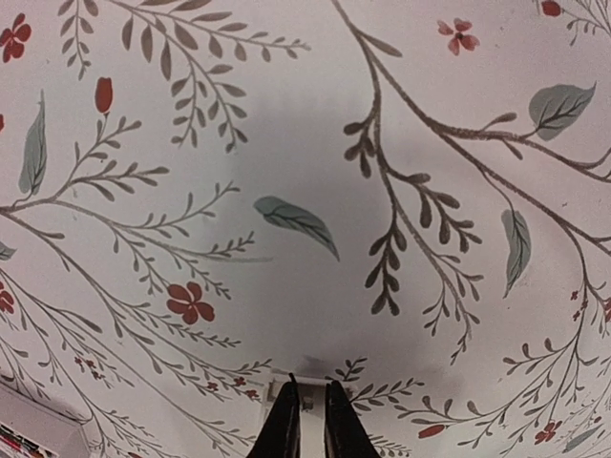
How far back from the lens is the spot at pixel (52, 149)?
Maybe 73 mm.

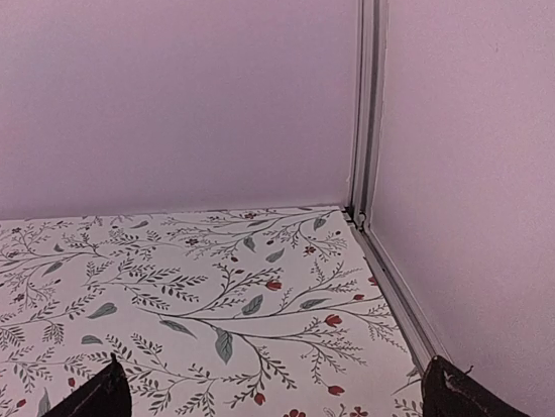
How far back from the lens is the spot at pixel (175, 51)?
Maybe 401 mm.

